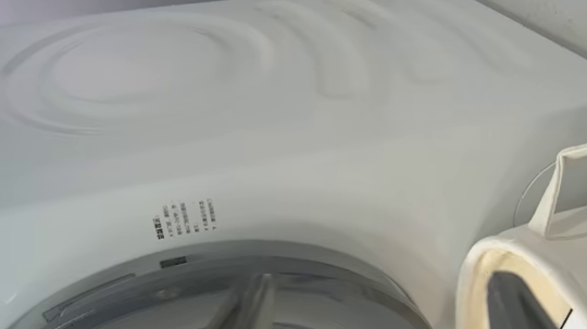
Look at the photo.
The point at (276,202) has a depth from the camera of 460 mm.
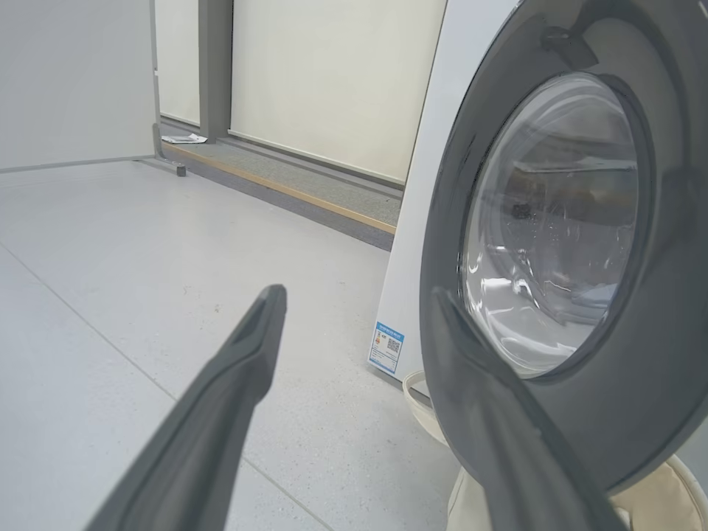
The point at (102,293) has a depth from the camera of 993 mm.
